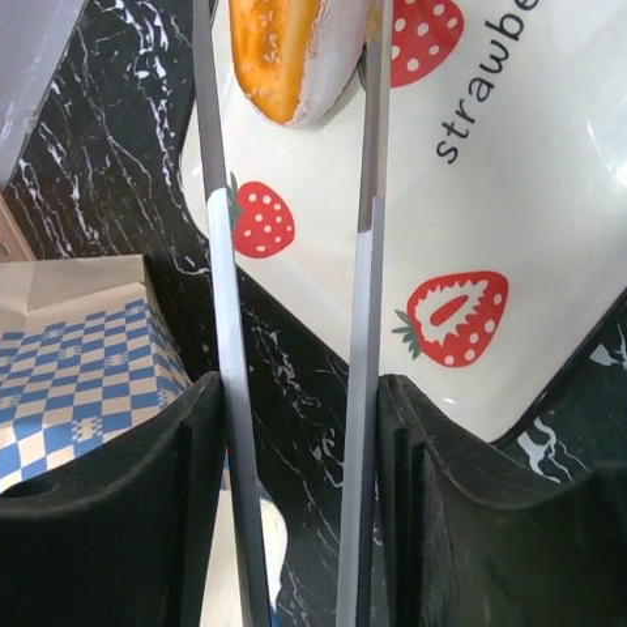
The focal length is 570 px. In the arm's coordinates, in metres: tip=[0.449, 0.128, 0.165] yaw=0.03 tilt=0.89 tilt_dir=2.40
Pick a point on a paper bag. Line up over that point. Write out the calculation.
Paper bag: pixel (17, 365)
Spot straight below the gripper: (521, 284)
Offset right in the picture ~ -0.211 m
Offset up in the picture ~ -0.052 m
Picture right, in the arm's axes = (cos(yaw), sin(yaw)) = (cos(0.03), sin(0.03)) = (1.000, 0.030)
Picture up, in the arm's axes = (-sin(yaw), cos(yaw)) = (-0.030, 1.000)
Move = offset right * picture right + offset up * picture up = -0.211 * (1.000, 0.030) + (-0.052) * (-0.030, 1.000) = (-0.209, -0.058) m
Target = tip + move = (0.449, 0.128) + (-0.209, -0.058) = (0.240, 0.070) m
Length of the move = sqrt((-0.209)**2 + (-0.058)**2) = 0.217 m
Lined up before the move (within 0.02 m)? 0.217 >= 0.02, so no
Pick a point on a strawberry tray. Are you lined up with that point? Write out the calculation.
Strawberry tray: pixel (581, 105)
Spot straight below the gripper: (521, 284)
Offset right in the picture ~ 0.017 m
Offset up in the picture ~ 0.076 m
Picture right, in the arm's axes = (cos(yaw), sin(yaw)) = (cos(0.03), sin(0.03)) = (1.000, 0.030)
Picture up, in the arm's axes = (-sin(yaw), cos(yaw)) = (-0.030, 1.000)
Move = offset right * picture right + offset up * picture up = 0.017 * (1.000, 0.030) + 0.076 * (-0.030, 1.000) = (0.015, 0.077) m
Target = tip + move = (0.449, 0.128) + (0.015, 0.077) = (0.464, 0.205) m
Length of the move = sqrt(0.015**2 + 0.077**2) = 0.078 m
Lined up (within 0.02 m)? 0.078 >= 0.02, so no
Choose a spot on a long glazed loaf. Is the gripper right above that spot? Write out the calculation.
Long glazed loaf: pixel (298, 38)
Spot straight below the gripper: (521, 284)
Offset right in the picture ~ -0.095 m
Offset up in the picture ~ 0.105 m
Picture right, in the arm's axes = (cos(yaw), sin(yaw)) = (cos(0.03), sin(0.03)) = (1.000, 0.030)
Picture up, in the arm's axes = (-sin(yaw), cos(yaw)) = (-0.030, 1.000)
Move = offset right * picture right + offset up * picture up = -0.095 * (1.000, 0.030) + 0.105 * (-0.030, 1.000) = (-0.098, 0.102) m
Target = tip + move = (0.449, 0.128) + (-0.098, 0.102) = (0.351, 0.230) m
Length of the move = sqrt((-0.098)**2 + 0.102**2) = 0.141 m
Lined up (within 0.02 m)? 0.141 >= 0.02, so no
